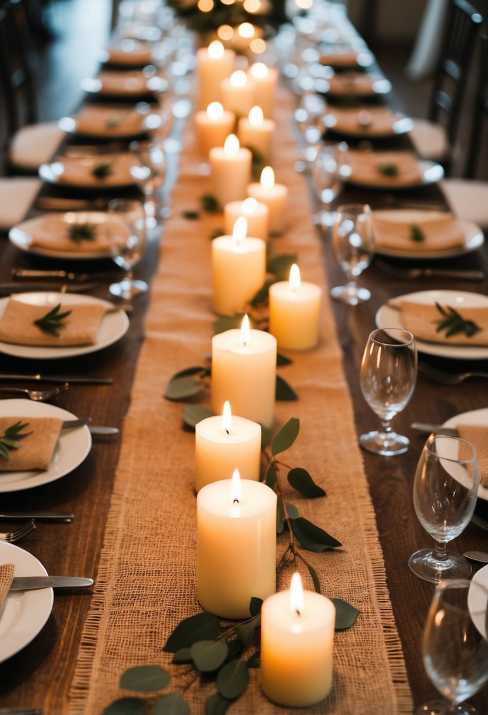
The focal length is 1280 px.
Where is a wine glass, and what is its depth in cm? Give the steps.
Position in the image: (444, 505)
Edges: (437, 582), (450, 437)
Apparent size = √((450 - 437)² + (582 - 437)²) = 146 px
Real size ≈ 16.4 cm
Distance = focal length × real size / apparent size = 1280 × 16.4 / 146 = 143.8 cm
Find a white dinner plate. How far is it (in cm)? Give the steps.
Position in the image: (68, 219)
Edges: (9, 237), (112, 219)
Apparent size = √((112 - 9)² + (237 - 219)²) = 105 px
Real size ≈ 20.0 cm
Distance = focal length × real size / apparent size = 1280 × 20.0 / 105 = 243.8 cm
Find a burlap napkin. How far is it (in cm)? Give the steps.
Position in the image: (63, 243)
Edges: (32, 234), (128, 234)
Apparent size = 128 - 32 = 96 px
Real size ≈ 17.7 cm
Distance = focal length × real size / apparent size = 1280 × 17.7 / 96 = 236.0 cm
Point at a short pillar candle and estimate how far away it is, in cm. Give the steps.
Position in the image: (298, 646)
Edges: (295, 707), (298, 573)
Apparent size = √((298 - 295)² + (707 - 573)²) = 134 px
Real size ≈ 13.3 cm
Distance = focal length × real size / apparent size = 1280 × 13.3 / 134 = 127.0 cm
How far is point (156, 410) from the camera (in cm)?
183.5
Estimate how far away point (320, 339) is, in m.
2.084
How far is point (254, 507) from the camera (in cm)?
137.1
